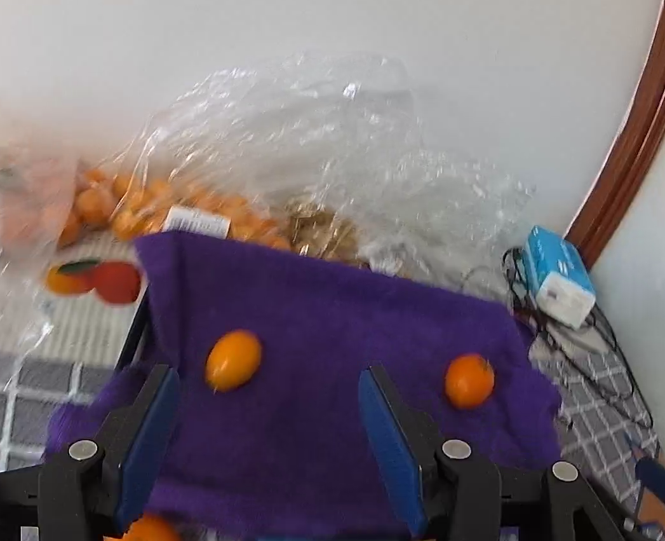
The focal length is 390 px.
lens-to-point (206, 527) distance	6.7 inches.
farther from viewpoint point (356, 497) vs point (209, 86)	Point (209, 86).
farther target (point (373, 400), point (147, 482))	Point (373, 400).
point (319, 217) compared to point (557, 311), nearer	Point (319, 217).
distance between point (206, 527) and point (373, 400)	5.8 inches.
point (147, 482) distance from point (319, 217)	12.6 inches.
